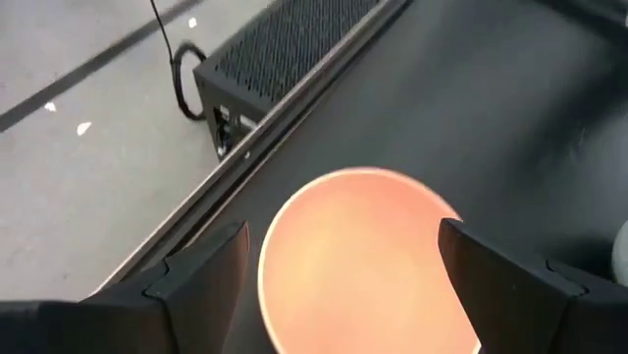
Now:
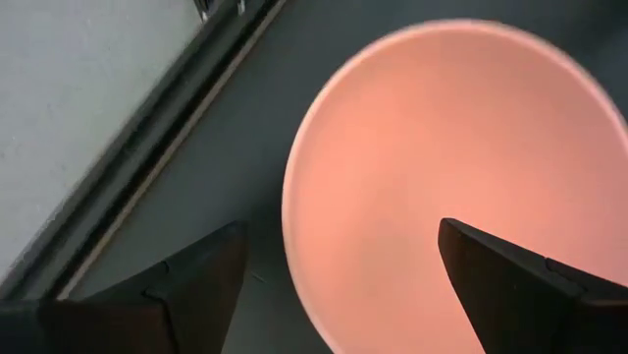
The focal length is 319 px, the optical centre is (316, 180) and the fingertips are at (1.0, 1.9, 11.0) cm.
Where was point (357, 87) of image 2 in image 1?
[311, 203]
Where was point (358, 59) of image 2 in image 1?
[311, 185]
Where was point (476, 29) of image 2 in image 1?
[380, 173]
